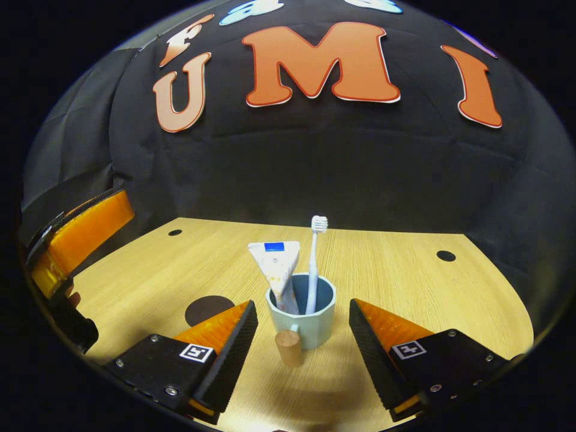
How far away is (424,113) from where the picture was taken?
292 millimetres

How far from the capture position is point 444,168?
13.48 inches

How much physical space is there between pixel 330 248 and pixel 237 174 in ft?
1.095

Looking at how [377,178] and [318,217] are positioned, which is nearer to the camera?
[318,217]

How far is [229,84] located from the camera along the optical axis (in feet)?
1.215

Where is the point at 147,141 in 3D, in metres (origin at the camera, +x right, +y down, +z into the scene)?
(-0.490, -0.296, 0.484)

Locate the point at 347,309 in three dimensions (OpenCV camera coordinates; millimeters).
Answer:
(83, 150, 235)

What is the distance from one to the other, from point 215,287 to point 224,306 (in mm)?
56

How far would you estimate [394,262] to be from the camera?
326mm

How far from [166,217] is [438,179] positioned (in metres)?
0.853

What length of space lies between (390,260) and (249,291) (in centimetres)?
27.5

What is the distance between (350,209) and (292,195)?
157 mm

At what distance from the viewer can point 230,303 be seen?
0.849 feet

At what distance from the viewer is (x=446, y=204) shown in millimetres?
381

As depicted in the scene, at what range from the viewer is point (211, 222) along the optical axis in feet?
1.995

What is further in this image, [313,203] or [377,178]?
[313,203]

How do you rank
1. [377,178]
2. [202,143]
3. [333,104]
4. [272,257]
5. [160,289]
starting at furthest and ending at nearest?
[202,143]
[377,178]
[333,104]
[160,289]
[272,257]

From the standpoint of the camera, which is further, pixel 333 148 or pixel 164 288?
pixel 333 148

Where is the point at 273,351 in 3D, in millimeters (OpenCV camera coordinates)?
(-20, 182, 174)

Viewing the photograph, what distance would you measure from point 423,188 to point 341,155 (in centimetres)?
22.8

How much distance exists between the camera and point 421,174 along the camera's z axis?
37.3cm

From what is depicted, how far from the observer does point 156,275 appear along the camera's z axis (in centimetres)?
32.3

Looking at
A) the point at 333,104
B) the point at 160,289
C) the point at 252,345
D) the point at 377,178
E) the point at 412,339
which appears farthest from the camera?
the point at 377,178
